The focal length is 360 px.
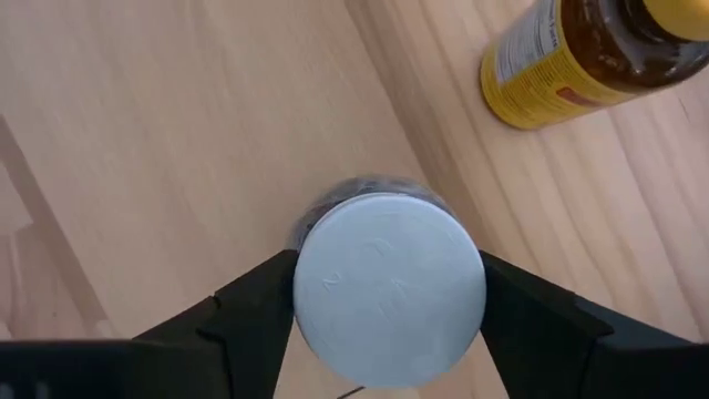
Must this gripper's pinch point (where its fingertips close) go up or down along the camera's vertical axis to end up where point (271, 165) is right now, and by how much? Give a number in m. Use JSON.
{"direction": "up", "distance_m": 0.040}

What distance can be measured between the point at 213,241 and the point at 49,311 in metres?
0.140

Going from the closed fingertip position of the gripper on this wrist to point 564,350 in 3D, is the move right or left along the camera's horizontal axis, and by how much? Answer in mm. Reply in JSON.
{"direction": "right", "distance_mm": 28}

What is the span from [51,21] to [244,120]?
114 millimetres

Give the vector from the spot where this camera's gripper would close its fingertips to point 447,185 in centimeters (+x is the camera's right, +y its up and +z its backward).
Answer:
(5.4, 3.1, -13.8)

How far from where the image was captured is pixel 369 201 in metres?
0.089

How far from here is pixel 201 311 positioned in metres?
0.068

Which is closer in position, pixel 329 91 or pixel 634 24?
pixel 634 24

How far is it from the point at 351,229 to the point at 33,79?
0.214m

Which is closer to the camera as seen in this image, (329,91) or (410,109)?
(329,91)

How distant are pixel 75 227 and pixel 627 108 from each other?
360mm

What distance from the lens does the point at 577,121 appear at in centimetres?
25.1

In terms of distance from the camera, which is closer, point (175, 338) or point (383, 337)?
point (175, 338)

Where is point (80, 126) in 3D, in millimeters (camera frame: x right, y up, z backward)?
(-148, 42, -195)

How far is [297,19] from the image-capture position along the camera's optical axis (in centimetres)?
19.8

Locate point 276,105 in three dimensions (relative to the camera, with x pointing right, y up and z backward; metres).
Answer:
(-0.042, 0.054, -0.199)

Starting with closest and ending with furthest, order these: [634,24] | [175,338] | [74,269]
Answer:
[175,338], [634,24], [74,269]

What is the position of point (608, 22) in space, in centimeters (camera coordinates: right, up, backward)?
(10.2, 7.2, -14.2)

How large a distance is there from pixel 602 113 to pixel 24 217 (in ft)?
1.308

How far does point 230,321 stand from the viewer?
6.4cm

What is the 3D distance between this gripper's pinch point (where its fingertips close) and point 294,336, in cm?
11.7

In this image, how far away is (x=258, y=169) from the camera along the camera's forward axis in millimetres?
201

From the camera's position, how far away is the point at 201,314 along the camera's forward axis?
2.62 inches

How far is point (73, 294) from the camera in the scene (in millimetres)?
239

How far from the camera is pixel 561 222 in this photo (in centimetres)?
25.2

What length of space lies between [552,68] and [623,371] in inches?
6.43

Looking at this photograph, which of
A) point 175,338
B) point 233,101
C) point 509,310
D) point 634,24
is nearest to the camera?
point 175,338
